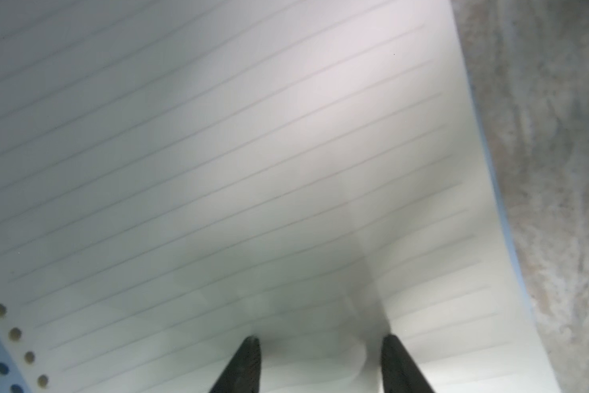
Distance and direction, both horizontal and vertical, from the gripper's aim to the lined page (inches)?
That's 1.3 in left and 2.3 in up.
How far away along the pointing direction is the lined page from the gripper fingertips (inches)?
About 0.6 in along the axis.
